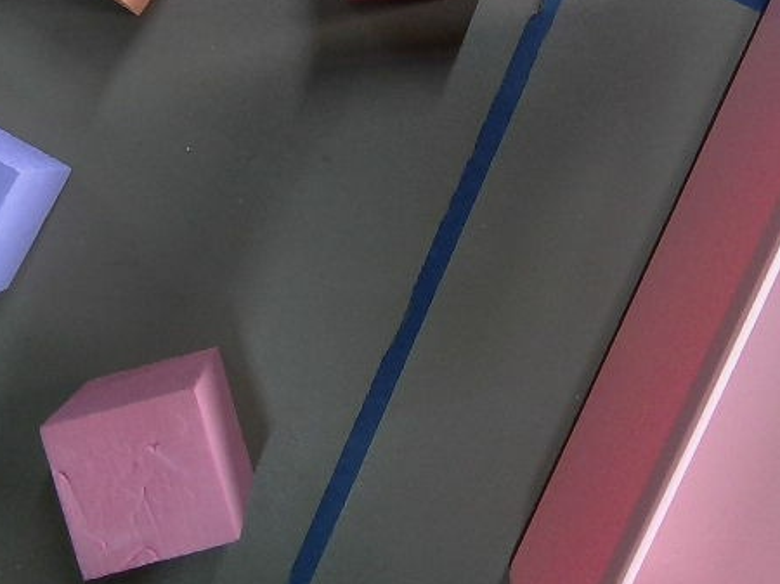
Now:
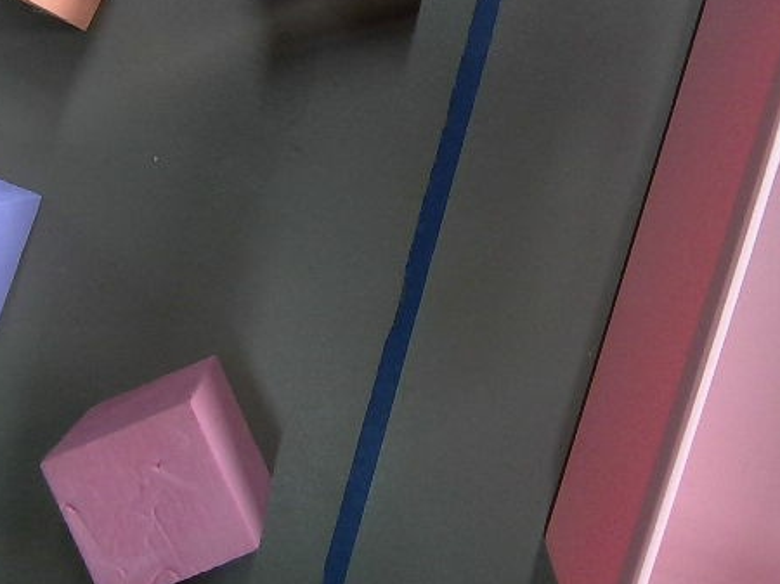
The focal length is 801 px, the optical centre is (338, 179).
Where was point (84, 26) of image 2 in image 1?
[138, 12]
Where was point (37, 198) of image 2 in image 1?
[67, 170]
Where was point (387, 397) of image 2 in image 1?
[377, 411]
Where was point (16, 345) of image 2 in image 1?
[24, 310]
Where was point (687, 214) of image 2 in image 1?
[693, 276]
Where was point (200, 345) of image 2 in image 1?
[203, 335]
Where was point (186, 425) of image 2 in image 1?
[187, 410]
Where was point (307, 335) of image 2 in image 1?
[309, 340]
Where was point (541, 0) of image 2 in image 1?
[579, 52]
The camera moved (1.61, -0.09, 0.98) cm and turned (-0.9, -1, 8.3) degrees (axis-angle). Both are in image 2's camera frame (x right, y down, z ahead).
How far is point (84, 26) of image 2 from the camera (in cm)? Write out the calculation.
In image 1: (138, 12)
Lens distortion: small
With the camera's turn undone = (138, 12) rotated by (0.9, 1, -8.3) degrees = (129, 29)
Parallax in x = 129 - 84 = 45 px
Pixels from centre = 129 - 338 = -209 px
Depth = (focal length × move right - pixels from centre × move ahead) / parallax = (801 × 1.61 - (-209) × 0.98) / 45 = (1289.61 - (-204.82)) / 45 = 1494.43 / 45 = 33.2 cm
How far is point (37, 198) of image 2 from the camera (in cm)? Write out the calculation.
In image 1: (67, 170)
Lens distortion: small
With the camera's turn undone = (67, 170) rotated by (0.9, 1, -8.3) degrees = (83, 196)
Parallax in x = 83 - 37 = 46 px
Pixels from centre = 83 - 338 = -255 px
Depth = (focal length × move right - pixels from centre × move ahead) / parallax = (801 × 1.61 - (-255) × 0.98) / 46 = (1289.61 - (-249.9)) / 46 = 1539.51 / 46 = 33.5 cm
